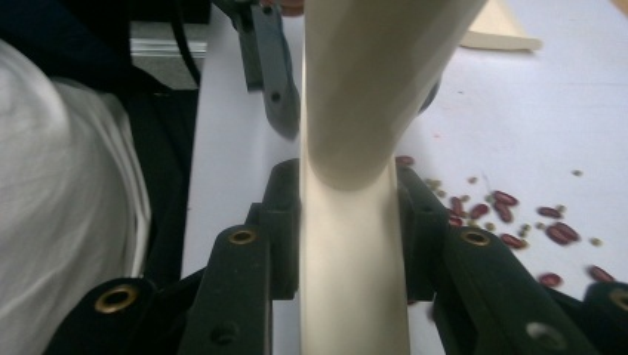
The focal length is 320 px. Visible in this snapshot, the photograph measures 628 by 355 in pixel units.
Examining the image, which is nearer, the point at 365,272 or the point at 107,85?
the point at 365,272

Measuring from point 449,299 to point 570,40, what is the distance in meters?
0.420

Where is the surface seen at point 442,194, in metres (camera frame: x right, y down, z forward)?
(0.089, 0.012, 0.222)

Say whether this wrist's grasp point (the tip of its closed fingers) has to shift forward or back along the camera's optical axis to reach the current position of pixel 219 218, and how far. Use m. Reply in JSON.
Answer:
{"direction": "forward", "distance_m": 0.083}

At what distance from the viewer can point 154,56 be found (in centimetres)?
116.2

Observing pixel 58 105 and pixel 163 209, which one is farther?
pixel 163 209

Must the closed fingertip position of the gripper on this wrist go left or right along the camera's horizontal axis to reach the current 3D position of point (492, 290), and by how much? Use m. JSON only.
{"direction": "right", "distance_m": 0.023}

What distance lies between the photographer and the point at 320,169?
91 mm

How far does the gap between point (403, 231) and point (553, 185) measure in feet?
0.716

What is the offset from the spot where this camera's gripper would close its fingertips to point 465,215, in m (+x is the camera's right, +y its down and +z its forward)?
(0.093, 0.019, 0.103)

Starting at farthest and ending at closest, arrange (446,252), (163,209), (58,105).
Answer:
(163,209)
(58,105)
(446,252)

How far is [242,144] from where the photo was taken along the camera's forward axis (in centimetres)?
22.8

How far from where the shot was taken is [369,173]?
0.088m

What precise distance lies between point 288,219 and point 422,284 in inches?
1.50

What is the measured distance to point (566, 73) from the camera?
12.56 inches

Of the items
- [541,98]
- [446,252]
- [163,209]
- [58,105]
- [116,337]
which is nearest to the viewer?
[116,337]

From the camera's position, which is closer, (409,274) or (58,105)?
(409,274)

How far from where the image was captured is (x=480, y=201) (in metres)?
0.222

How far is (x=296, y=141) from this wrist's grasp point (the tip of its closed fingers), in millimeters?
124

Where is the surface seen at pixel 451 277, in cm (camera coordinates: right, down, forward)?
(3.0, 2.2, 7.1)

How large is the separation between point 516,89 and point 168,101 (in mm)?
334

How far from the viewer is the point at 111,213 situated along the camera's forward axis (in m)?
0.226

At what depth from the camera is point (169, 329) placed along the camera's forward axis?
0.063m

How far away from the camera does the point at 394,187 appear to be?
92 mm

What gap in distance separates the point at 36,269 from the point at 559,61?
0.462 m

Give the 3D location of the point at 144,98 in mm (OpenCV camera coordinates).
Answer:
(-164, -77, 310)

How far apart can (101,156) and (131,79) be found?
4.99 inches
